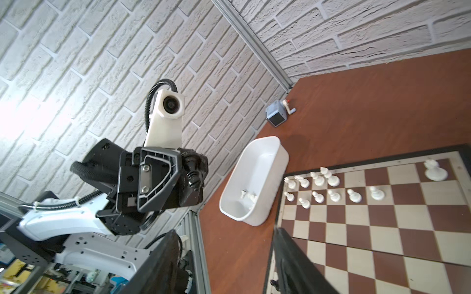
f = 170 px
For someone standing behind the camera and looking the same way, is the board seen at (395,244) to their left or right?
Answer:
right
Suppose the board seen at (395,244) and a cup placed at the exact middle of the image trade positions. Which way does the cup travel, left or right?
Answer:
right
